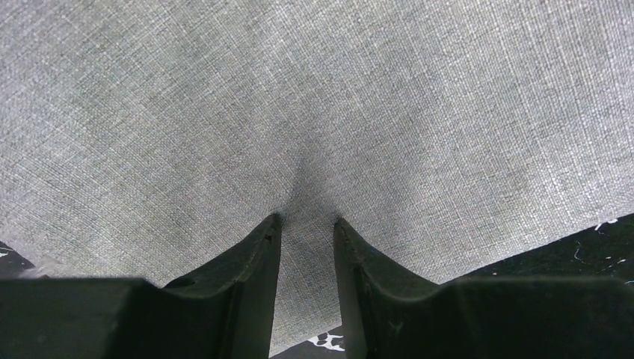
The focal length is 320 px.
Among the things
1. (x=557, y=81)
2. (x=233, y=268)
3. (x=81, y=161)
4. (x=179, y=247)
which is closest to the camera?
(x=233, y=268)

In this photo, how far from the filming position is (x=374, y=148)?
0.413ft

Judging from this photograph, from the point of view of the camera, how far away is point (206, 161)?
0.430 ft

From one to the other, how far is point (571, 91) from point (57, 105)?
183mm

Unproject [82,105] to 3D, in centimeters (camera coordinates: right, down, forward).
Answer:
(-8.5, -2.9, 11.8)

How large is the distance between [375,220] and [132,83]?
108 mm

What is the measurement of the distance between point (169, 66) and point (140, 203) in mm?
63

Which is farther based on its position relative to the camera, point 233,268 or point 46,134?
point 46,134

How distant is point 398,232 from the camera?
0.461 feet

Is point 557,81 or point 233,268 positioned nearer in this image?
point 233,268

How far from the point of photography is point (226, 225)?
0.484 feet

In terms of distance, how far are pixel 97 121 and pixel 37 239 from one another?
0.074 meters

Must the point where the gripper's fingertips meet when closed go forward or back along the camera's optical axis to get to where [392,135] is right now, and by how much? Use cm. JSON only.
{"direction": "back", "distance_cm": 2.6}

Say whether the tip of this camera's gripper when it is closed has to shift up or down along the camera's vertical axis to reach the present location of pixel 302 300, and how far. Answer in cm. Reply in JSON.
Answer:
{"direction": "down", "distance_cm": 4.1}

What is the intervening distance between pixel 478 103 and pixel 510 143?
0.066ft

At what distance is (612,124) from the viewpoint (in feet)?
0.362

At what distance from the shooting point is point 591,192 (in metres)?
0.121

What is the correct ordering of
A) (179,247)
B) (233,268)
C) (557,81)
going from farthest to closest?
1. (179,247)
2. (557,81)
3. (233,268)

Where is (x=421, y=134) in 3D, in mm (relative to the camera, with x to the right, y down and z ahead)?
(42, -18, 122)

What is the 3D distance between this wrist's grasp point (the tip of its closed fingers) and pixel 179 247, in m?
0.061

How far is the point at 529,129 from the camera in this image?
0.115m

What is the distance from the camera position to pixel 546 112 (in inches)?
4.40

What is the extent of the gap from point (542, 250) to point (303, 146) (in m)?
0.137

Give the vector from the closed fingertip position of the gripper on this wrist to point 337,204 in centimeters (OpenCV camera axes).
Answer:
(1.4, -0.8, -1.1)

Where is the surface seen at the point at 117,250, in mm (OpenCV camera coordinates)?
(-93, 32, 154)

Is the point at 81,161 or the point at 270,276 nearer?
the point at 270,276

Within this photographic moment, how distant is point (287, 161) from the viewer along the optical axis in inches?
5.10
